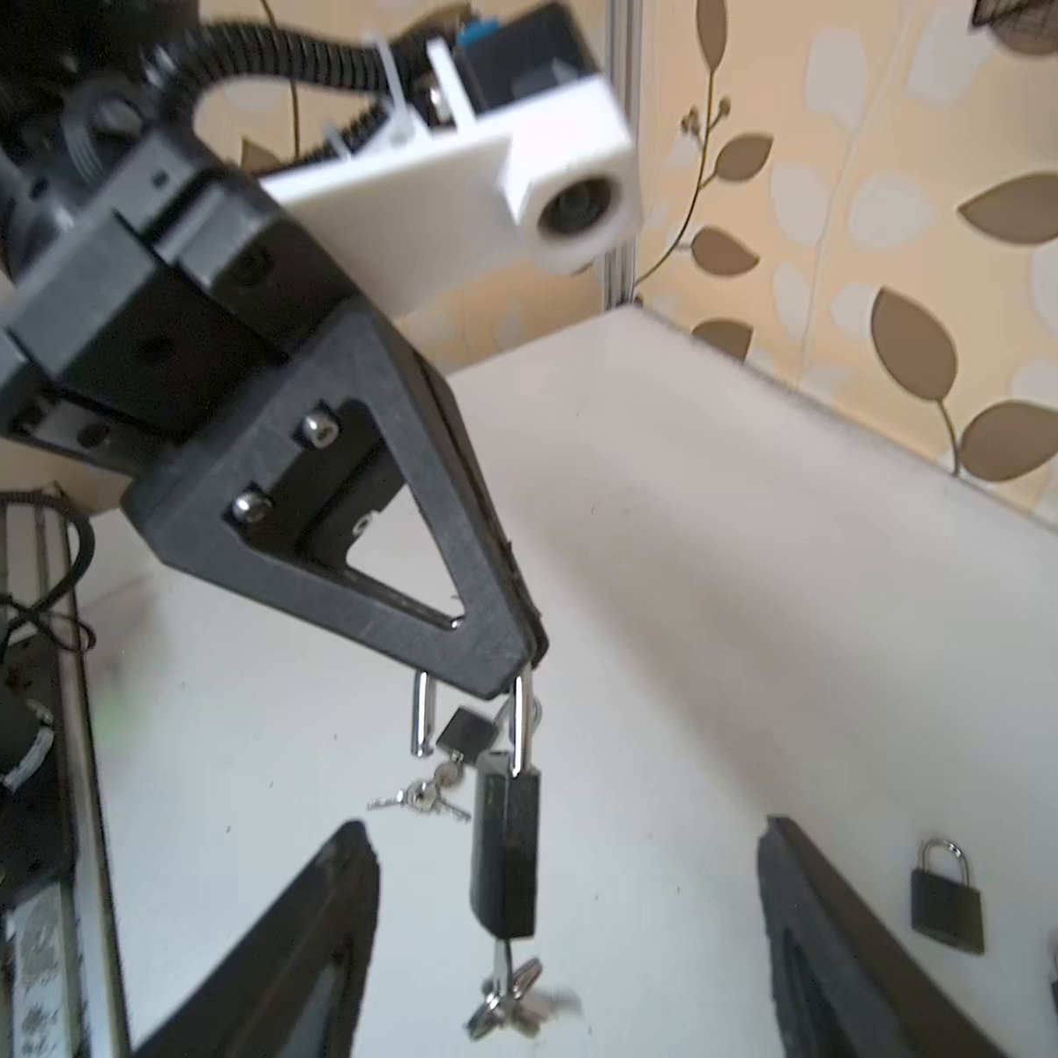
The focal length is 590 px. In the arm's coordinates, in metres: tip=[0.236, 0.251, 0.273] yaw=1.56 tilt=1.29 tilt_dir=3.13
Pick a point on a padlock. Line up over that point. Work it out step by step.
Padlock: at (945, 901)
Going straight down, the gripper lands: below the picture
Offset right in the picture ≈ 0.197 m
Offset up in the picture ≈ 0.062 m
Picture right, in the arm's axes = (cos(yaw), sin(yaw)) = (cos(1.56), sin(1.56)) = (0.011, 1.000)
Picture up, in the arm's axes = (-sin(yaw), cos(yaw)) = (-1.000, 0.011)
Move = offset right * picture right + offset up * picture up = 0.197 * (0.011, 1.000) + 0.062 * (-1.000, 0.011) = (-0.060, 0.198) m
New position = tip + move = (0.236, 0.251) + (-0.060, 0.198) = (0.176, 0.449) m
Length of the move = sqrt((-0.060)^2 + 0.198^2) = 0.207 m
Already lined up (within 0.02 m)? 0.207 >= 0.02, so no
